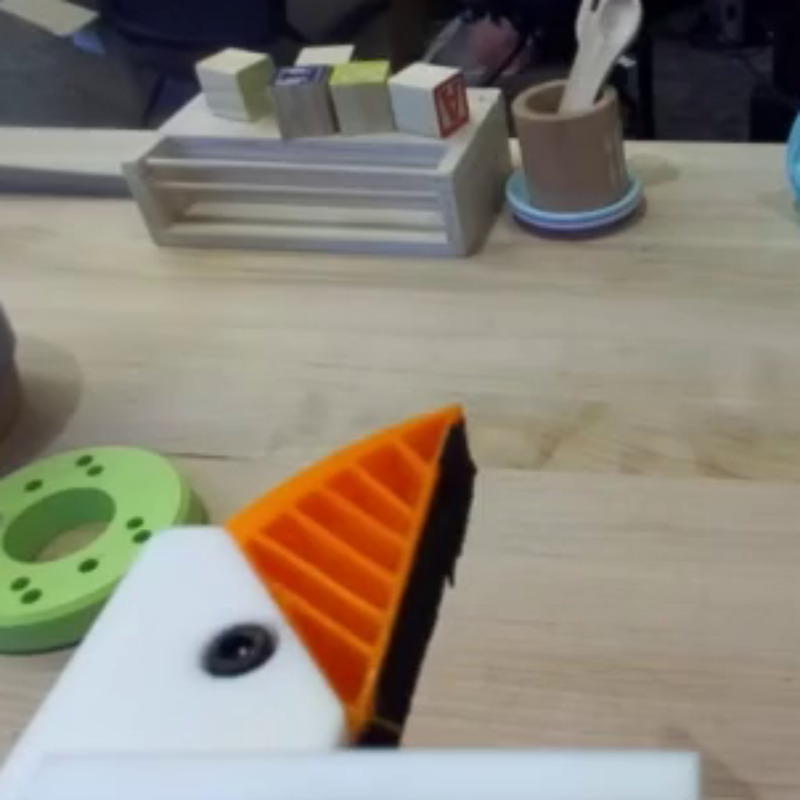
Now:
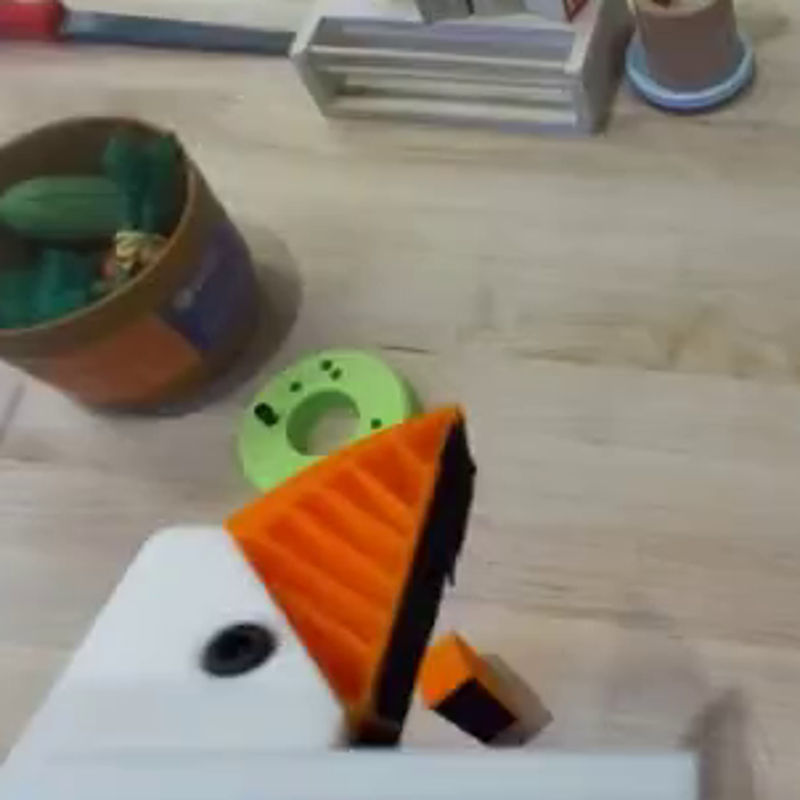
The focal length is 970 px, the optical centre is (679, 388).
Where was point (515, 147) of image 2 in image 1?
[373, 267]
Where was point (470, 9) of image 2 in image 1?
[334, 126]
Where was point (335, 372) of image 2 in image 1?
[93, 468]
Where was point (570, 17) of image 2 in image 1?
[445, 134]
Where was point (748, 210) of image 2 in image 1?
[638, 318]
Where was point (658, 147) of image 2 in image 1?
[537, 266]
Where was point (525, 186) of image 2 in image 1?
[381, 300]
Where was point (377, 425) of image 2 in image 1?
[139, 527]
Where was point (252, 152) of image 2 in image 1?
[60, 276]
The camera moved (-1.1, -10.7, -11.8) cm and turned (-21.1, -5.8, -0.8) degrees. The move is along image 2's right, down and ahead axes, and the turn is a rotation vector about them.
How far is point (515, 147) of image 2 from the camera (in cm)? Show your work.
In image 1: (373, 267)
Lens distortion: small
Corrected for the turn = (373, 267) rotated by (21.1, 5.8, 0.8) degrees = (453, -127)
Shift in y = -127 - 147 = -274 px
Pixels from centre = -127 - 388 = -515 px
Depth = (focal length · move down - pixels from centre · move ahead) / shift = (970 · (-10.7) - (-515) · (-11.8)) / (-274) = (-10379 - 6077) / (-274) = -16456 / (-274) = 60.1 cm
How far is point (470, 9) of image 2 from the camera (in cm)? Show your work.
In image 1: (334, 126)
Lens distortion: small
Corrected for the turn = (334, 126) rotated by (21.1, 5.8, 0.8) degrees = (394, -310)
Shift in y = -310 - 9 = -319 px
Pixels from centre = -310 - 388 = -698 px
Depth = (focal length · move down - pixels from centre · move ahead) / shift = (970 · (-10.7) - (-698) · (-11.8)) / (-319) = (-10379 - 8236.4) / (-319) = -18615.4 / (-319) = 58.4 cm
